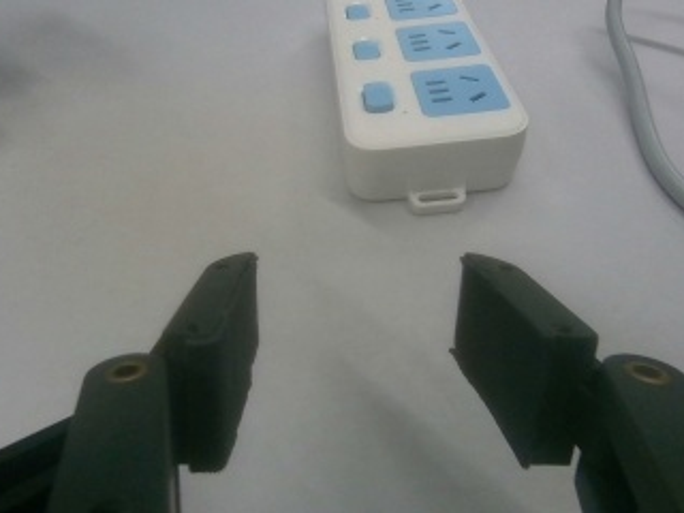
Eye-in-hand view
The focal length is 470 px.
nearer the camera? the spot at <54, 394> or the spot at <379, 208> the spot at <54, 394>
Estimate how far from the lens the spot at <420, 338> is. 15.5 centimetres
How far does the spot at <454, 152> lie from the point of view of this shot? 17.7 centimetres
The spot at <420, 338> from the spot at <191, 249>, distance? 9.6 centimetres
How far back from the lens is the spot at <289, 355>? 15.2 centimetres
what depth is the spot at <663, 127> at 21.6 centimetres
